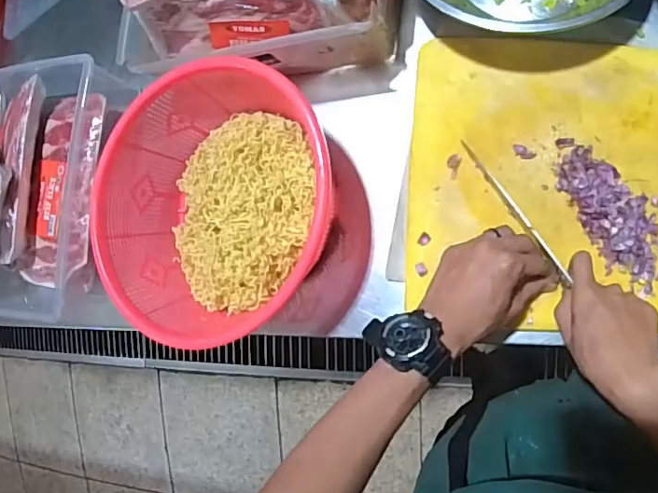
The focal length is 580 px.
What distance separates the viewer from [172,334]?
1.668 ft

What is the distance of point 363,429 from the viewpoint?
16.37 inches

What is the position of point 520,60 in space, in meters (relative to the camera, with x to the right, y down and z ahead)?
(0.178, -0.193, 0.539)

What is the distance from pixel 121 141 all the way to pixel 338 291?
0.29 m

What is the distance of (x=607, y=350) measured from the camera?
1.363 ft

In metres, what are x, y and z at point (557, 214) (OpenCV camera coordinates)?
(0.219, -0.034, 0.524)

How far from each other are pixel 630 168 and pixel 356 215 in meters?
0.28

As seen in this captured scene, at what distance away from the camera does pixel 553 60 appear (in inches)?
20.83

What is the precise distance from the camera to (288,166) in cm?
57.8

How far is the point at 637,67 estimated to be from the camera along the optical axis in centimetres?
50.4

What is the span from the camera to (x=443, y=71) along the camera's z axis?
1.839 feet

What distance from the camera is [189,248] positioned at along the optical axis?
0.61 metres

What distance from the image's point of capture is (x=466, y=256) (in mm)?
488

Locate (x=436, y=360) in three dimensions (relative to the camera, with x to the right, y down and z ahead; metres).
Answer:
(0.084, 0.090, 0.440)
